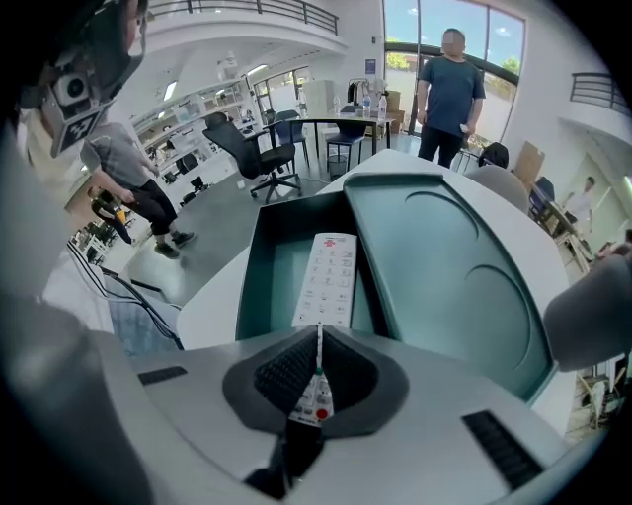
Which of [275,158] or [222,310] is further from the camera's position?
[275,158]

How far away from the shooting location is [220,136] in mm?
1055

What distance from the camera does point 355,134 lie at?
5.204 feet

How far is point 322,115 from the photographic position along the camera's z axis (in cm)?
131.9

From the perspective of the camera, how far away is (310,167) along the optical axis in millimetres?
2043

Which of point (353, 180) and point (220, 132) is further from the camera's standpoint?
point (220, 132)

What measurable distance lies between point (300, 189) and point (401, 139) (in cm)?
339.7

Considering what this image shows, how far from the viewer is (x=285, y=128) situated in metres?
1.58

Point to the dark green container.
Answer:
(443, 256)

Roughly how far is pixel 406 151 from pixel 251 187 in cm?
304.3

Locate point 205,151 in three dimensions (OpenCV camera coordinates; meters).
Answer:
(-2.036, -1.812, 1.983)

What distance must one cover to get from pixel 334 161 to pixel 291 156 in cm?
67.4

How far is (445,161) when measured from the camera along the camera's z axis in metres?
1.12

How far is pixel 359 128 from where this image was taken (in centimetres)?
150.0

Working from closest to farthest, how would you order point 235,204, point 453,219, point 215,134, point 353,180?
1. point 453,219
2. point 353,180
3. point 215,134
4. point 235,204

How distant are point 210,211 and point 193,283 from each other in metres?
1.03

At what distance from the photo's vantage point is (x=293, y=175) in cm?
174.1

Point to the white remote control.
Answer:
(330,277)

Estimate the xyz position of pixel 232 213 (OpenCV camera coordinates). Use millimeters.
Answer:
(-1002, -449, 1548)

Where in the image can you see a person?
(450, 93)
